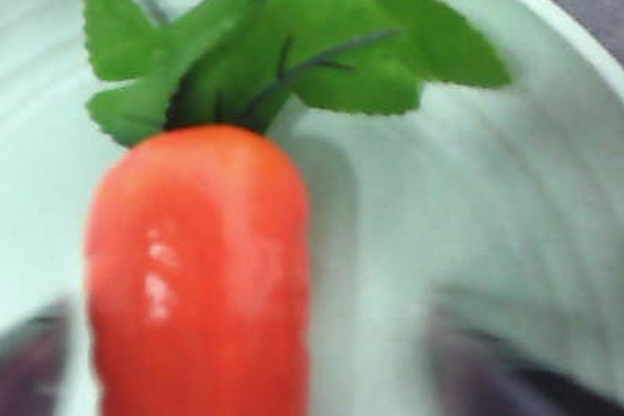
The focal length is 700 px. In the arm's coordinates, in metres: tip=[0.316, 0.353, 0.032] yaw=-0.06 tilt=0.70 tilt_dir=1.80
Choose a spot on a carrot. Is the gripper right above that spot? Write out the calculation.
Carrot: pixel (199, 307)
Where the gripper would land: (249, 313)
Offset right in the image ≈ -0.003 m
Offset up in the image ≈ -0.001 m
Image right, in the arm's axes = (cos(yaw), sin(yaw)) = (cos(-0.06), sin(-0.06)) = (0.998, -0.060)
Image up, in the arm's axes = (-sin(yaw), cos(yaw)) = (0.060, 0.998)
Move = offset right × image right + offset up × image up = -0.003 × (0.998, -0.060) + (-0.001) × (0.060, 0.998) = (-0.003, -0.001) m
Goal = tip + move = (0.316, 0.353) + (-0.003, -0.001) = (0.313, 0.352) m
Length of the move = √((-0.003)² + (-0.001)²) = 0.003 m
Lined up (within 0.02 m)? 0.003 < 0.02, so yes
